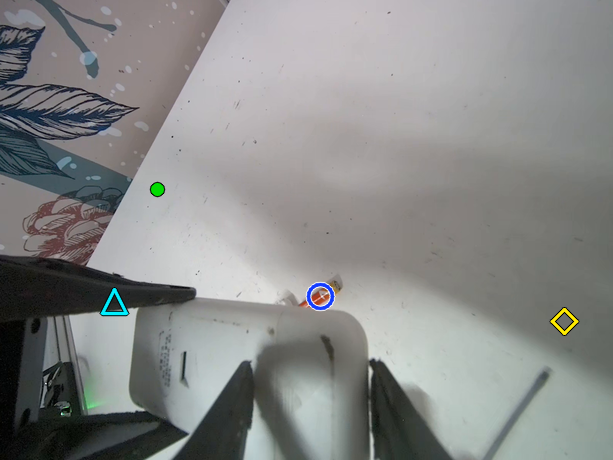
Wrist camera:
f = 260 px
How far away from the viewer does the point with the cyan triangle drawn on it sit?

11.4 centimeters

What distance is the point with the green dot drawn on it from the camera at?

48.3 centimeters

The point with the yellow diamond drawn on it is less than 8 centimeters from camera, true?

No

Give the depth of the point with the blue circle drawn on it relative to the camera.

23.2 centimeters

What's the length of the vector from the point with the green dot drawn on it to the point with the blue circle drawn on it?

40.2 centimeters

